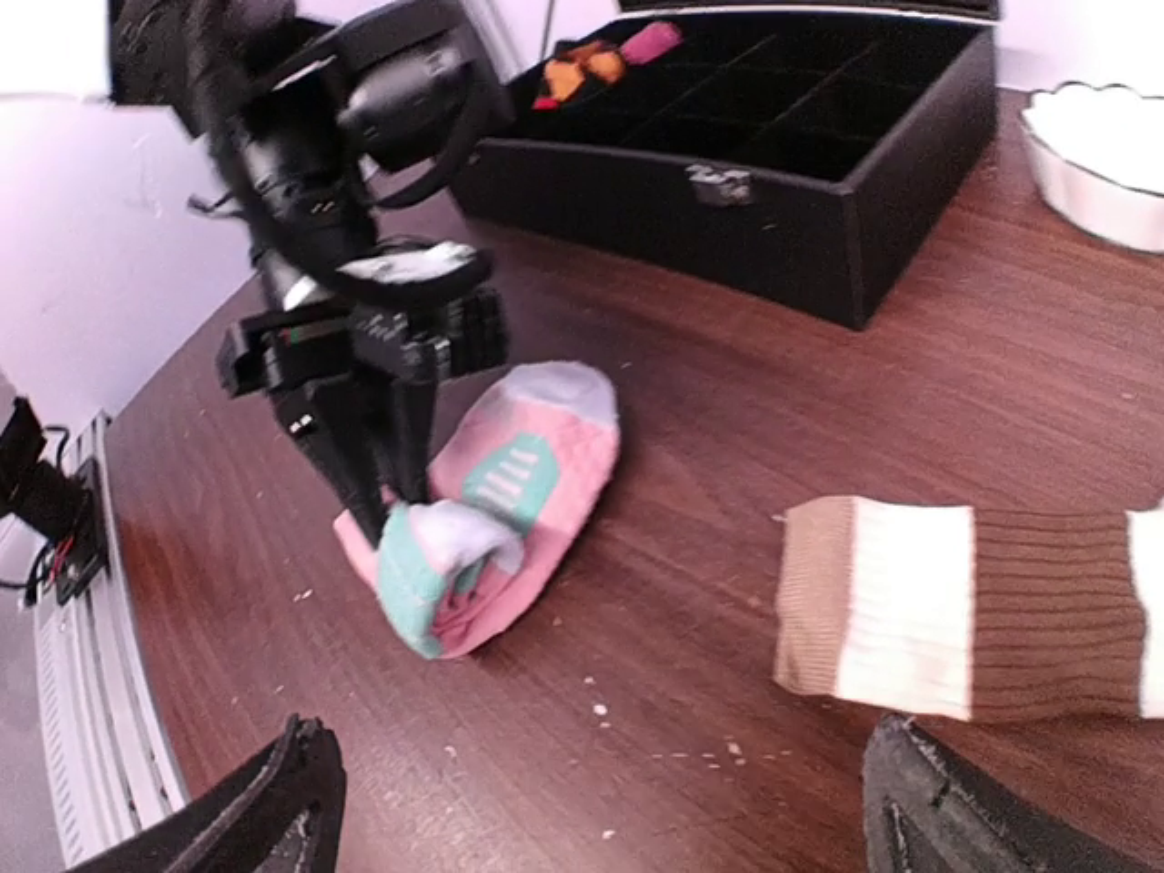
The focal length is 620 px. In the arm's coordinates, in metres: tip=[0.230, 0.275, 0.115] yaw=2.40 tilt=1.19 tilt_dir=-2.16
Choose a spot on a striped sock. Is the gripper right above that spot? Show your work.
Striped sock: pixel (964, 613)
Where the gripper would land: (717, 819)
Gap right in the picture ~ 0.091 m
Gap up in the picture ~ 0.049 m
Picture right, in the arm's axes = (cos(yaw), sin(yaw)) = (cos(2.40), sin(2.40)) = (-0.737, 0.675)
Picture up, in the arm's axes = (-sin(yaw), cos(yaw)) = (-0.675, -0.737)
Move = gap right * picture right + gap up * picture up = 0.091 * (-0.737, 0.675) + 0.049 * (-0.675, -0.737) = (-0.100, 0.025) m
Target = tip + move = (0.230, 0.275) + (-0.100, 0.025) = (0.130, 0.300) m
Length of the move = sqrt((-0.100)**2 + 0.025**2) = 0.103 m
Lined up (within 0.02 m)? 0.103 >= 0.02, so no
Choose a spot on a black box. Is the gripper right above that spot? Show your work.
Black box: pixel (850, 119)
Where the gripper would land: (717, 819)
Gap right in the picture ~ 0.148 m
Gap up in the picture ~ 0.340 m
Picture right, in the arm's axes = (cos(yaw), sin(yaw)) = (cos(2.40), sin(2.40)) = (-0.737, 0.675)
Picture up, in the arm's axes = (-sin(yaw), cos(yaw)) = (-0.675, -0.737)
Move = gap right * picture right + gap up * picture up = 0.148 * (-0.737, 0.675) + 0.340 * (-0.675, -0.737) = (-0.339, -0.151) m
Target = tip + move = (0.230, 0.275) + (-0.339, -0.151) = (-0.109, 0.124) m
Length of the move = sqrt((-0.339)**2 + (-0.151)**2) = 0.371 m
Lined up (within 0.02 m)? 0.371 >= 0.02, so no
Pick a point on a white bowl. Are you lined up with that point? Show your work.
White bowl: pixel (1093, 137)
Where the gripper would land: (717, 819)
Gap right in the picture ~ 0.303 m
Gap up in the picture ~ 0.290 m
Picture right, in the arm's axes = (cos(yaw), sin(yaw)) = (cos(2.40), sin(2.40)) = (-0.737, 0.675)
Picture up, in the arm's axes = (-sin(yaw), cos(yaw)) = (-0.675, -0.737)
Move = gap right * picture right + gap up * picture up = 0.303 * (-0.737, 0.675) + 0.290 * (-0.675, -0.737) = (-0.419, -0.009) m
Target = tip + move = (0.230, 0.275) + (-0.419, -0.009) = (-0.189, 0.266) m
Length of the move = sqrt((-0.419)**2 + (-0.009)**2) = 0.419 m
Lined up (within 0.02 m)? 0.419 >= 0.02, so no
